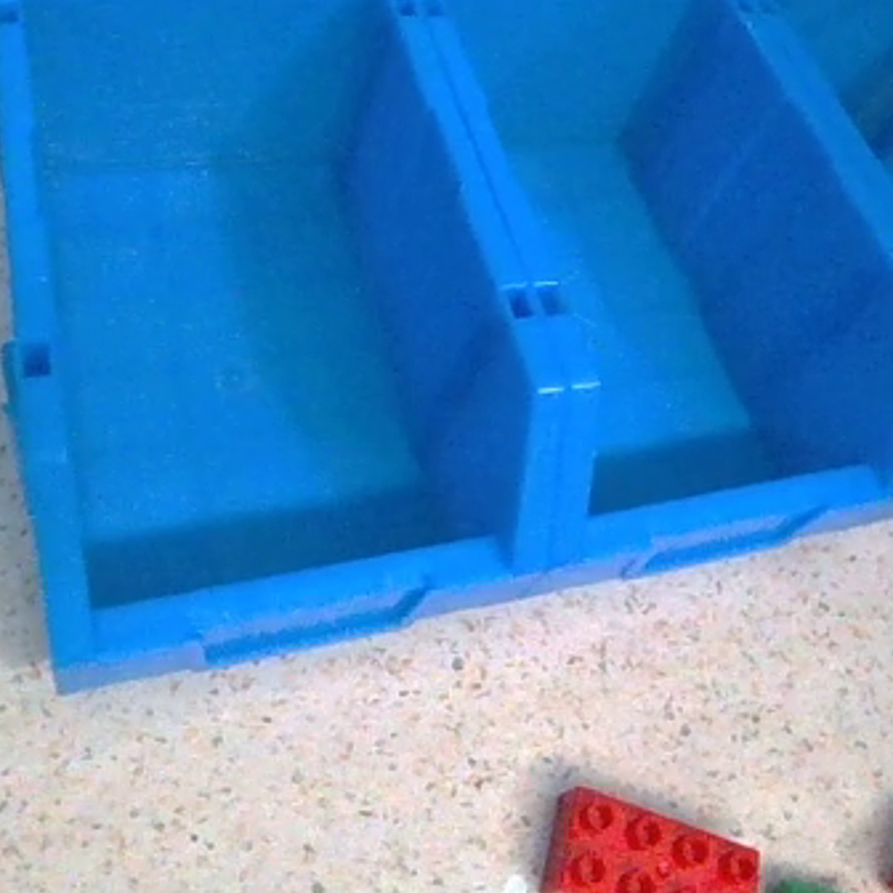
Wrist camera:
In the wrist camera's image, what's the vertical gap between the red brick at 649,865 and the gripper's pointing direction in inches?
down 9.2 inches
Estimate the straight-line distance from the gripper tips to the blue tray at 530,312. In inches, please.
around 9.0 inches
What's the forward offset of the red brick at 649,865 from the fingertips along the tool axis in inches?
around 5.6 inches
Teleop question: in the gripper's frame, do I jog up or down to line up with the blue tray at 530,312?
down
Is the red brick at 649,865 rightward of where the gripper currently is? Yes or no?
yes
